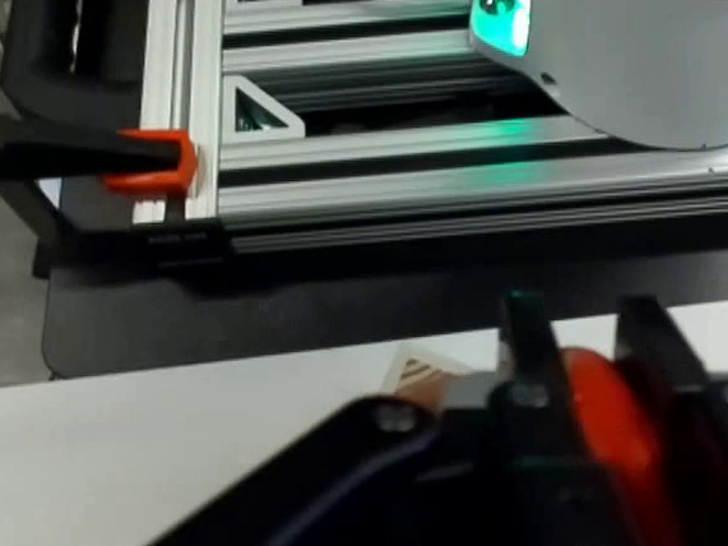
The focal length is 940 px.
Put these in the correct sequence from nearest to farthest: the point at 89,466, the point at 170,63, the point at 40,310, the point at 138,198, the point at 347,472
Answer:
the point at 347,472 → the point at 89,466 → the point at 138,198 → the point at 170,63 → the point at 40,310

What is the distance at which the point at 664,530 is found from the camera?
126mm

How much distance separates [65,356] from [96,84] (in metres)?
0.129

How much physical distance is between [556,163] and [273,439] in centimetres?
17.1

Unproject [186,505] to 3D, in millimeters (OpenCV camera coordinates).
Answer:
(-65, 86, 351)

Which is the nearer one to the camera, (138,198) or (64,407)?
(64,407)

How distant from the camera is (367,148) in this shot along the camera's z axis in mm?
418

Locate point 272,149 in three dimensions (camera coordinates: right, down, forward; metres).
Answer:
(-0.041, -0.055, 0.420)

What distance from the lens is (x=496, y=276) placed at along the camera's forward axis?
1.405ft

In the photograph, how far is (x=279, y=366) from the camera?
1.220 feet

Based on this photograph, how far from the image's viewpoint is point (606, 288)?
420 mm

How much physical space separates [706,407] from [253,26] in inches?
14.54

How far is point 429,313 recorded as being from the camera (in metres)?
0.423

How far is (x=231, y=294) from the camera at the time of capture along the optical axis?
43.6 centimetres

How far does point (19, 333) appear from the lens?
1.330m

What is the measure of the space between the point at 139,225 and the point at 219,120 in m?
0.061

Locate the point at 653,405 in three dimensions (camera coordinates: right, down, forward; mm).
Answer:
(45, 21, 144)

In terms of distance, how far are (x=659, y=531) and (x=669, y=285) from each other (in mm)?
309

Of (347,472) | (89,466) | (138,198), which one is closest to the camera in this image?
(347,472)

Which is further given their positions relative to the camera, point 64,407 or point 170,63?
point 170,63

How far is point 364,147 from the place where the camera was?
418mm

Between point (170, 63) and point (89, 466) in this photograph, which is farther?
point (170, 63)

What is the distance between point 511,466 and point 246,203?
31.7 cm
